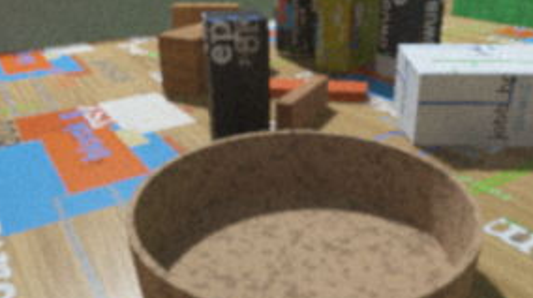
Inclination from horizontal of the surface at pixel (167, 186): 86 degrees
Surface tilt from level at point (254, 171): 85 degrees
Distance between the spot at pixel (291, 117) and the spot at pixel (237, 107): 0.040 m
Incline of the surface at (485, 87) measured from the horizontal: 90 degrees
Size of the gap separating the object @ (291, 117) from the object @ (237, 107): 0.007 m
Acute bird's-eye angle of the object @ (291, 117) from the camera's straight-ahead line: 27 degrees
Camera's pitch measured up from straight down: 66 degrees
